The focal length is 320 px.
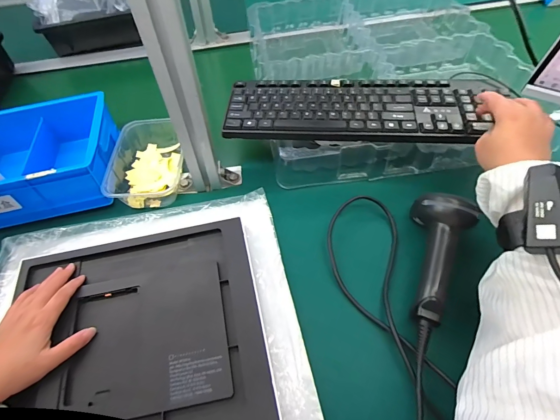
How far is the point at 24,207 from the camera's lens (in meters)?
0.432

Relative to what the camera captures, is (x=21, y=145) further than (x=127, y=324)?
Yes

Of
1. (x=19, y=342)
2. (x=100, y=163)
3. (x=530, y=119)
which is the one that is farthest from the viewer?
(x=100, y=163)

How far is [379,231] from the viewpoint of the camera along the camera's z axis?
451 mm

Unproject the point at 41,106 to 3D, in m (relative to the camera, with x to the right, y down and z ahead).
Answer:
(-0.405, -0.176, 0.501)

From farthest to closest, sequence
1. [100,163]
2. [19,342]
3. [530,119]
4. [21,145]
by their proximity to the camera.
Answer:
[21,145] → [100,163] → [530,119] → [19,342]

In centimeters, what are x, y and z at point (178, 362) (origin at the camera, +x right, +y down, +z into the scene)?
(-10.7, 16.0, 32.5)

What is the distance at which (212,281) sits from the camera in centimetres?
37.5

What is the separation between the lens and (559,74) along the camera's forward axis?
1.384 ft

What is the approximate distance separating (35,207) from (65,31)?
1.548 feet

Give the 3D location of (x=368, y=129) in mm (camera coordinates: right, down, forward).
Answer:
(119, -110, 451)

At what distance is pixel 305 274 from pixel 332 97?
0.263 m

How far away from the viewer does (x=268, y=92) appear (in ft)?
1.628

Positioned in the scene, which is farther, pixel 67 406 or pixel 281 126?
pixel 281 126

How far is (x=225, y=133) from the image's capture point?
0.471 metres

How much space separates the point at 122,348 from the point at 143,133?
1.169 ft

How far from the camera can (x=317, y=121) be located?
0.461 m

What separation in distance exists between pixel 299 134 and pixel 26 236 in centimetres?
40.8

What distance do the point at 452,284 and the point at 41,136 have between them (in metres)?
0.642

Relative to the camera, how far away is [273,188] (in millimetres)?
486

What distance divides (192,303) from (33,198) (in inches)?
11.65

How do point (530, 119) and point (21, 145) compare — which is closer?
point (530, 119)

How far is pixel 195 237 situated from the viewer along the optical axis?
1.363 ft
